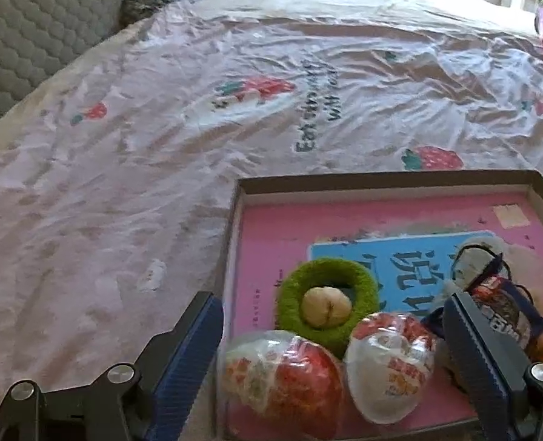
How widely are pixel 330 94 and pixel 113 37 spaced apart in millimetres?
726

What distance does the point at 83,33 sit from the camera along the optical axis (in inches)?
33.23

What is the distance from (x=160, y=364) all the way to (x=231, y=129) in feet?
1.265

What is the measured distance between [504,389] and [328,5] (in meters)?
1.151

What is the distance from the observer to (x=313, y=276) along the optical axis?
0.264m

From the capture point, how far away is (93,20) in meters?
0.880

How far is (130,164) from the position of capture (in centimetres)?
39.9

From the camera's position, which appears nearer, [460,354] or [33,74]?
[460,354]

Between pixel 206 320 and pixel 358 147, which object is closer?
pixel 206 320

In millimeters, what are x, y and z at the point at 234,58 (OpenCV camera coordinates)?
(-72, -281, 613)

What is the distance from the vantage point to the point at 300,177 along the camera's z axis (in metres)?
0.334

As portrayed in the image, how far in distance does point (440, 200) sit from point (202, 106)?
32.5cm

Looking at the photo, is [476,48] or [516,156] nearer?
[516,156]

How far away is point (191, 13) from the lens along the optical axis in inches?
33.19

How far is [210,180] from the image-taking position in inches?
14.72

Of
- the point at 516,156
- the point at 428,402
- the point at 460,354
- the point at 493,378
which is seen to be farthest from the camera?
the point at 516,156

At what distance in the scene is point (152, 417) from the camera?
7.0 cm

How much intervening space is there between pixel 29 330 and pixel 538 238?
451 mm

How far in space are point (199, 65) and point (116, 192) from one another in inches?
13.03

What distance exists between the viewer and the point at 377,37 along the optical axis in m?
0.675

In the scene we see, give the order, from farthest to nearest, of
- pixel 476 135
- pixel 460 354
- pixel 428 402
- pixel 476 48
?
pixel 476 48
pixel 476 135
pixel 428 402
pixel 460 354

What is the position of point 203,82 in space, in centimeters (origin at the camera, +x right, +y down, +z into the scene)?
(-11.0, -20.8, 54.2)

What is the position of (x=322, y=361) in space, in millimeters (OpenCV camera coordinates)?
(25, 75, 186)
